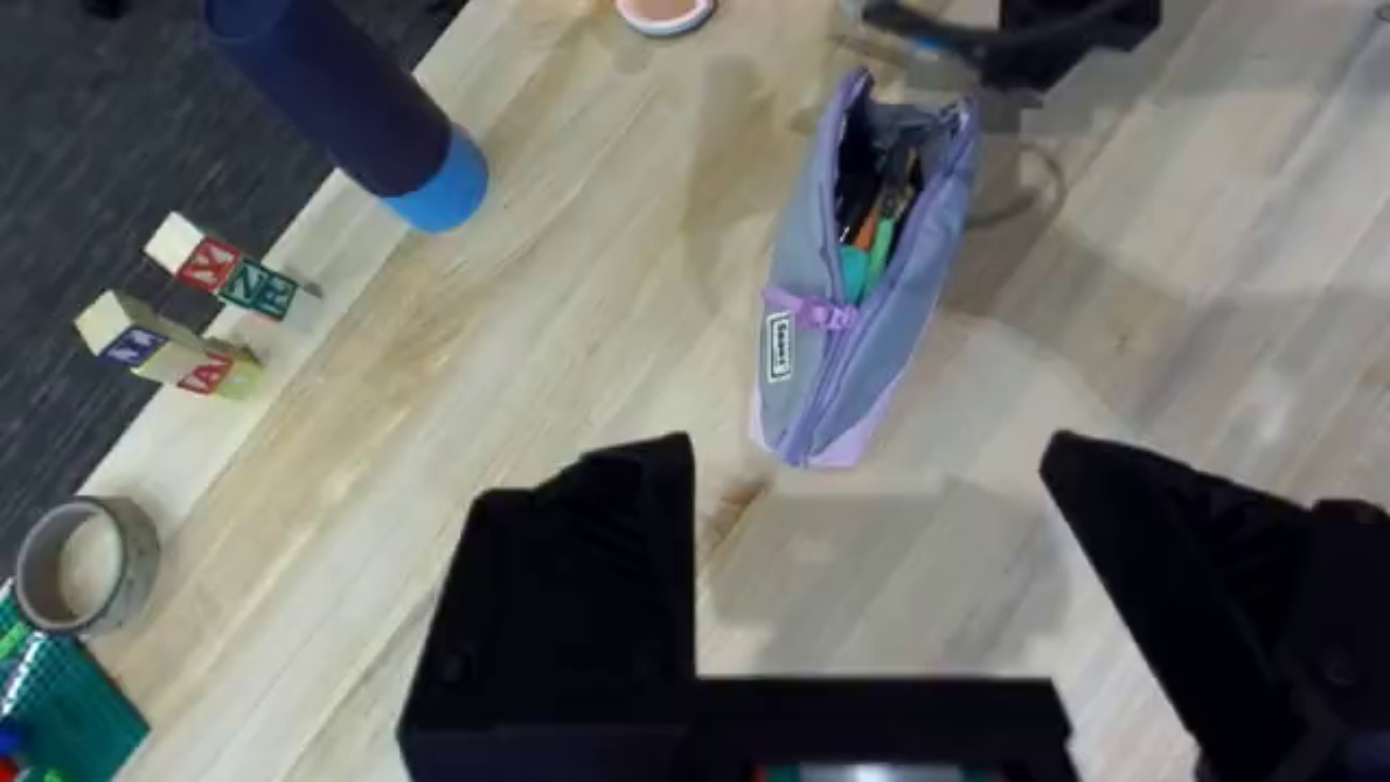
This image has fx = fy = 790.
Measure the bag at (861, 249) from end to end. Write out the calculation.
Real size ≈ 22.4 cm
Opposite edges: (780, 460), (917, 108)
Apparent size = √((917 - 780)² + (460 - 108)²) = 378 px
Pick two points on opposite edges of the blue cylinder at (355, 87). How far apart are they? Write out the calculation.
Real size ≈ 6.4 cm
Opposite edges: (310, 137), (385, 56)
Apparent size = √((385 - 310)² + (137 - 56)²) = 110 px
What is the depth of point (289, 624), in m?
0.53
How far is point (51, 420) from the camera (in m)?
1.64
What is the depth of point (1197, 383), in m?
0.45
